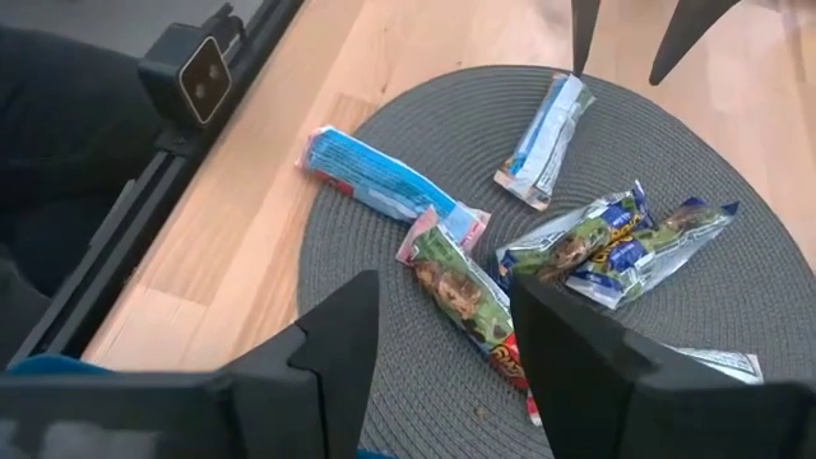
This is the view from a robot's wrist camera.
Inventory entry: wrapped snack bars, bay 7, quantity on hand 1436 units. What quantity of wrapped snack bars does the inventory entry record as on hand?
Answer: The entry records 1436 units on hand.
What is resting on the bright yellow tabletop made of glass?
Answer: The tabletop is light brown wood, not yellow glass; a round mat and wrapped bars rest on it.
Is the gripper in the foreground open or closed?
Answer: It is open.
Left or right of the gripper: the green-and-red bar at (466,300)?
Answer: Right
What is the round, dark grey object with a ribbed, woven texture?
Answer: It is a placemat lying on the wooden surface.
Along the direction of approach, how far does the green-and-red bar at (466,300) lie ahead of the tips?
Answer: Approx. 0.109 m
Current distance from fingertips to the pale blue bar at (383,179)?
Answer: Approx. 0.163 m
